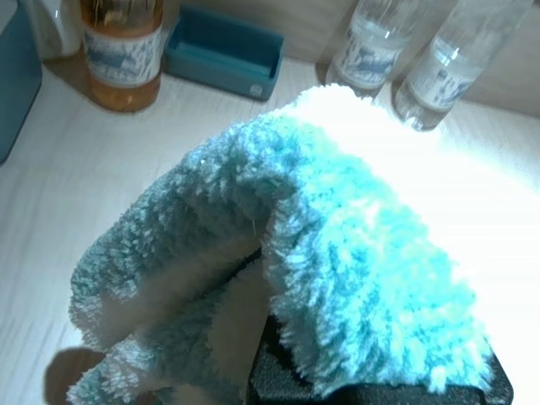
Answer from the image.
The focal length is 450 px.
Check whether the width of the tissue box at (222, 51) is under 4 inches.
yes
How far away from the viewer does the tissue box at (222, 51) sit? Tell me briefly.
19.4 inches.
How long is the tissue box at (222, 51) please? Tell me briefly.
It comes to about 4.7 inches.
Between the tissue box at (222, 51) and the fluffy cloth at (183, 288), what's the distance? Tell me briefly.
About 16.2 inches apart.
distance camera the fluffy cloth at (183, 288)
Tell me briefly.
Looks like 5.1 inches.
